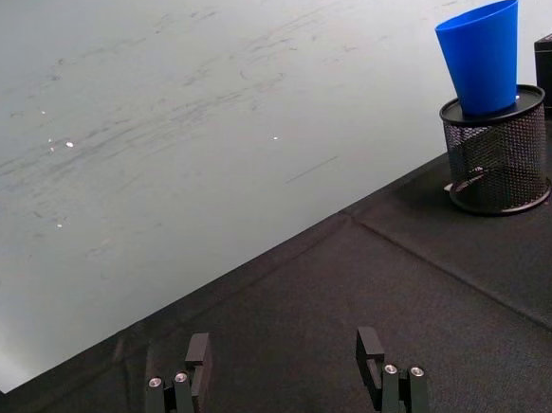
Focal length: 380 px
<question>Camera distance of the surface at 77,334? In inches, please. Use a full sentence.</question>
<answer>In this image, the depth of the surface at 77,334 is roughly 27.6 in.</answer>
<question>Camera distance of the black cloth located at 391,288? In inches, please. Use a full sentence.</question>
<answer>In this image, the depth of the black cloth located at 391,288 is roughly 12.9 in.</answer>
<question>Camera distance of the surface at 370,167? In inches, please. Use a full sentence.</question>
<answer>In this image, the depth of the surface at 370,167 is roughly 31.0 in.</answer>
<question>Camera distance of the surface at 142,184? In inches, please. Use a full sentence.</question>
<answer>In this image, the depth of the surface at 142,184 is roughly 25.5 in.</answer>
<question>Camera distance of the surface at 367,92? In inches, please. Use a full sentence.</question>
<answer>In this image, the depth of the surface at 367,92 is roughly 28.6 in.</answer>
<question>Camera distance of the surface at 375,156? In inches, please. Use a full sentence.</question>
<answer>In this image, the depth of the surface at 375,156 is roughly 30.8 in.</answer>
